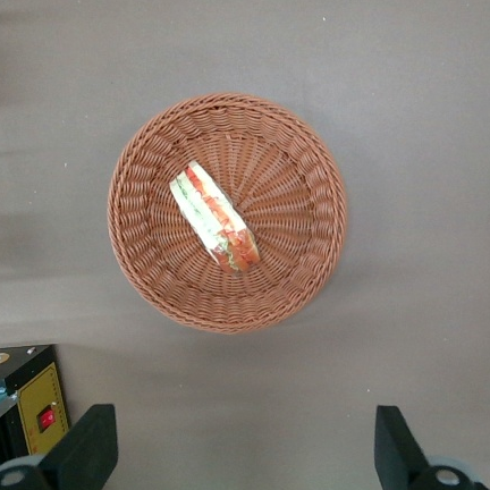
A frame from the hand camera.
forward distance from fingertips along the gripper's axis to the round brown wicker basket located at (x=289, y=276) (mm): 428
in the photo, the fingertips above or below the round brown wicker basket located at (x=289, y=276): below
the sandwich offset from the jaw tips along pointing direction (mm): 333
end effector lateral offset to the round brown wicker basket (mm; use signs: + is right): 25
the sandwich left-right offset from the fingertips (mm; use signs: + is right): -61
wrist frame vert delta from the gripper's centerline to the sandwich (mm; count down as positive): -59
